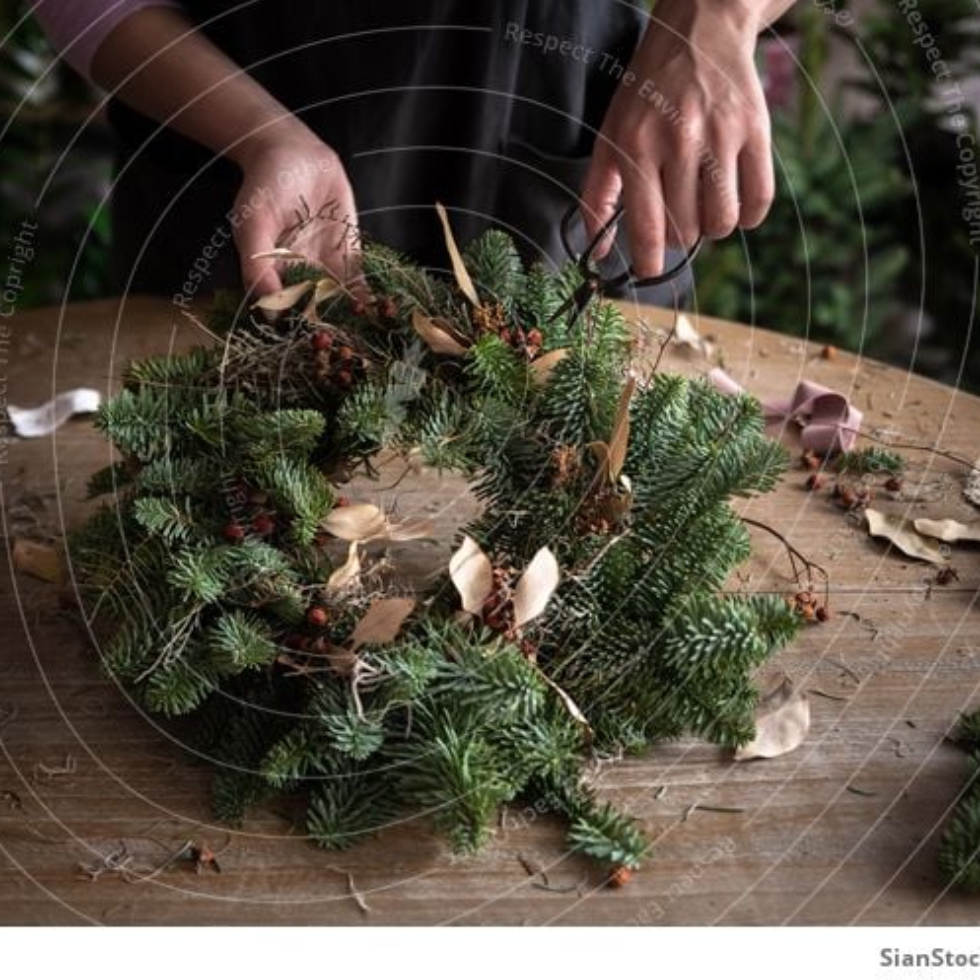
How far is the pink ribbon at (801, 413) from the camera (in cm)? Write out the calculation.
Edges: (704, 374), (860, 434)
Real size ≈ 11.1 cm
Apparent size = √((860 - 704)² + (434 - 374)²) = 167 px
Focal length ≈ 1370 px
Depth = focal length × real size / apparent size = 1370 × 11.1 / 167 = 91.1 cm
